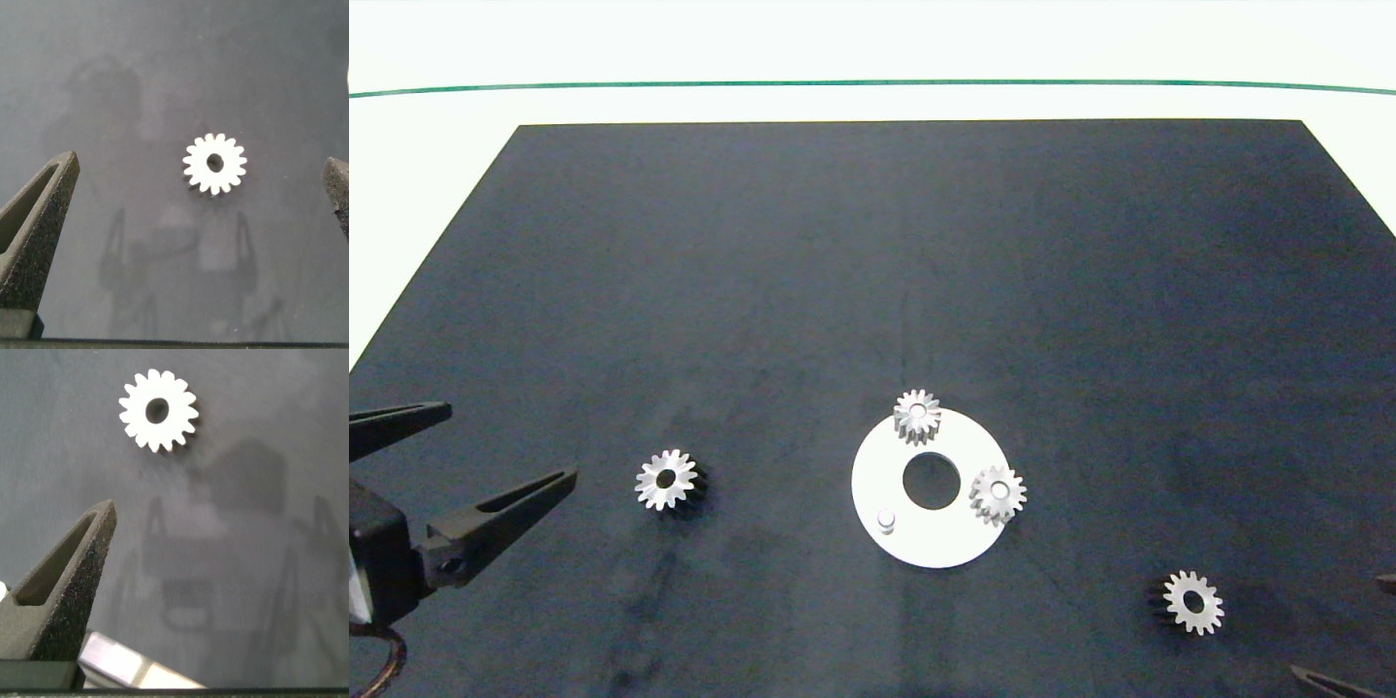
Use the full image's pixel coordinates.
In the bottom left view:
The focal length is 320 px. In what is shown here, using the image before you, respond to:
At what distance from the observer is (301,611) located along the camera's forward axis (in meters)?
0.200

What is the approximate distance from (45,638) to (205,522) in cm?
14.0

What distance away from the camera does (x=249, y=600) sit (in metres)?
0.207

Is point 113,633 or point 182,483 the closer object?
point 182,483

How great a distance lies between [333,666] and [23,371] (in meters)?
0.280

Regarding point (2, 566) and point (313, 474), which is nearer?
point (313, 474)

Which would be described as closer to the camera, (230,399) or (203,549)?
(230,399)

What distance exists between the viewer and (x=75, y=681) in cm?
6.4

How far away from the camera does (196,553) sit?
0.208m

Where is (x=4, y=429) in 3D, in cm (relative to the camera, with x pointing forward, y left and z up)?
(21.8, 11.1, 6.2)

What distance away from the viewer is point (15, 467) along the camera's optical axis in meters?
0.222

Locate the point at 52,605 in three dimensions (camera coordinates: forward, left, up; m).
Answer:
(0.080, 0.029, -0.020)

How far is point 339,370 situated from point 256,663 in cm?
19.4

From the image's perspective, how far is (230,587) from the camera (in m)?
0.207

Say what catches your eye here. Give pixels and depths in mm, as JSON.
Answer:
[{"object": "smaller gear", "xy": [158, 411], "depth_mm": 179}]

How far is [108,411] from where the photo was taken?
0.661 ft

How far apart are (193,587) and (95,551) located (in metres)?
0.117

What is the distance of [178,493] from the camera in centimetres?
20.2
